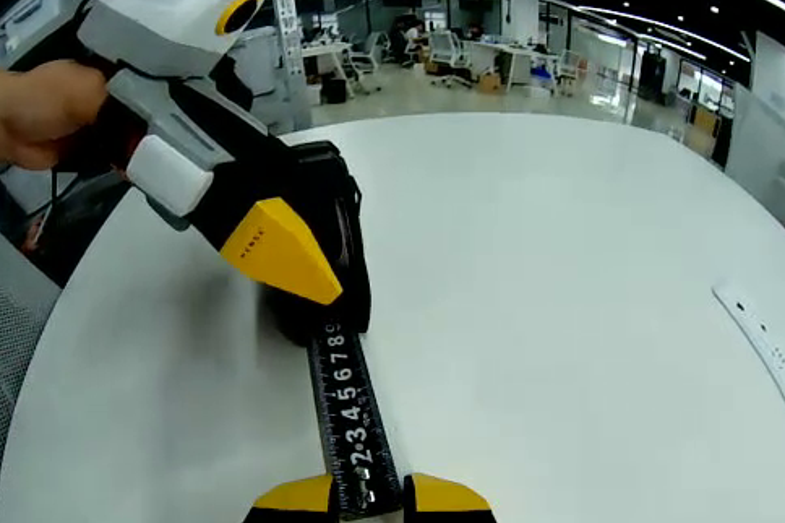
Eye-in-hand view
is the tape measure at [357, 452] over 0.05 meters wide
A: No
B: Yes
Answer: A
